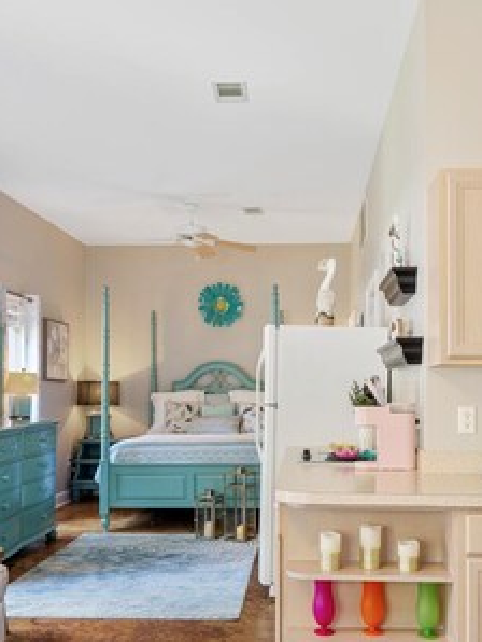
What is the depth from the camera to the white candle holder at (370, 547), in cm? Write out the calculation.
Opposite edges: (371, 524), (371, 571)
Physical size across the view ~ 16.4 cm
Apparent size = 571 - 524 = 47 px
Focal length ~ 700 px
Distance from the camera = focal length * physical size / apparent size = 700 * 16.4 / 47 = 244.3 cm
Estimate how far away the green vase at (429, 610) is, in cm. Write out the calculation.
Opposite edges: (429, 582), (427, 638)
Physical size across the view ~ 19.8 cm
Apparent size = sqrt((429 - 427)**2 + (638 - 582)**2) = 56 px
Distance from the camera = focal length * physical size / apparent size = 700 * 19.8 / 56 = 247.5 cm
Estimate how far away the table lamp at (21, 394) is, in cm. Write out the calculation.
Opposite edges: (21, 371), (20, 422)
Physical size across the view ~ 40.3 cm
Apparent size = sqrt((21 - 20)**2 + (422 - 371)**2) = 51 px
Distance from the camera = focal length * physical size / apparent size = 700 * 40.3 / 51 = 553.1 cm
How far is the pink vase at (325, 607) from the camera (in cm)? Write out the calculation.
Opposite edges: (324, 580), (324, 636)
Physical size across the view ~ 20.1 cm
Apparent size = 636 - 580 = 56 px
Distance from the camera = focal length * physical size / apparent size = 700 * 20.1 / 56 = 251.3 cm
